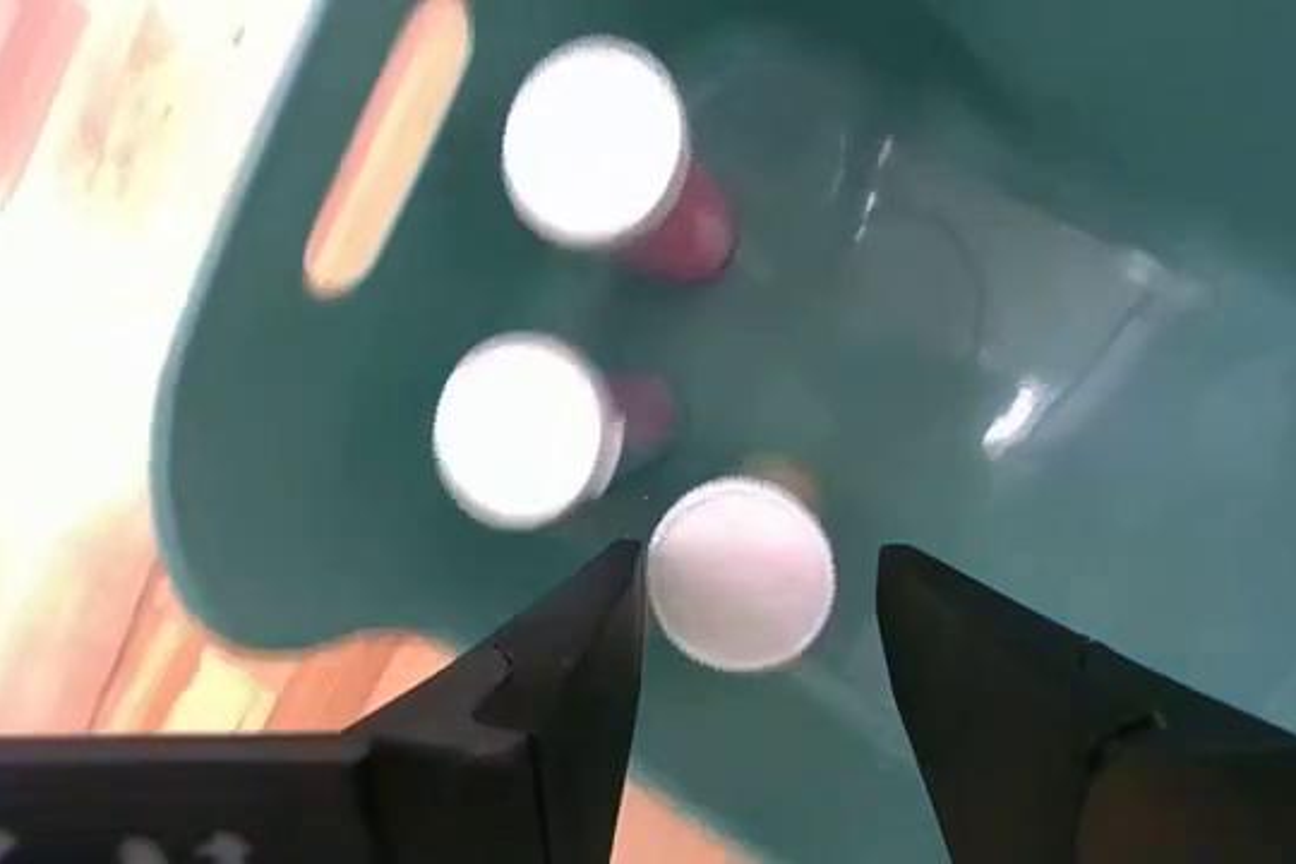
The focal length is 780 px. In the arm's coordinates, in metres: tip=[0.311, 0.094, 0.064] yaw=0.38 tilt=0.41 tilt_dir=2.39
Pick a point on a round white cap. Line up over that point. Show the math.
Round white cap: pixel (742, 565)
Spot straight below the gripper: (764, 574)
Offset right in the image: about -0.002 m
Offset up in the image: about 0.003 m
Image right, in the arm's axes = (cos(yaw), sin(yaw)) = (cos(0.38), sin(0.38)) = (0.929, 0.371)
Image up, in the arm's axes = (-sin(yaw), cos(yaw)) = (-0.371, 0.929)
Move = offset right * image right + offset up * image up = -0.002 * (0.929, 0.371) + 0.003 * (-0.371, 0.929) = (-0.003, 0.002) m
Target = tip + move = (0.311, 0.094) + (-0.003, 0.002) = (0.308, 0.096) m
Distance to move = sqrt((-0.003)^2 + 0.002^2) = 0.004 m
Lined up before the move (within 0.02 m)? 0.004 < 0.02, so yes
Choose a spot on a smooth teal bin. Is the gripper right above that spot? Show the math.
Smooth teal bin: pixel (1074, 320)
Spot straight below the gripper: (764, 574)
Offset right in the image: about 0.056 m
Offset up in the image: about 0.044 m
Image right, in the arm's axes = (cos(yaw), sin(yaw)) = (cos(0.38), sin(0.38)) = (0.929, 0.371)
Image up, in the arm's axes = (-sin(yaw), cos(yaw)) = (-0.371, 0.929)
Move = offset right * image right + offset up * image up = 0.056 * (0.929, 0.371) + 0.044 * (-0.371, 0.929) = (0.036, 0.062) m
Target = tip + move = (0.311, 0.094) + (0.036, 0.062) = (0.347, 0.156) m
Distance to move = sqrt(0.036^2 + 0.062^2) = 0.072 m
Lined up (within 0.02 m)? 0.072 >= 0.02, so no
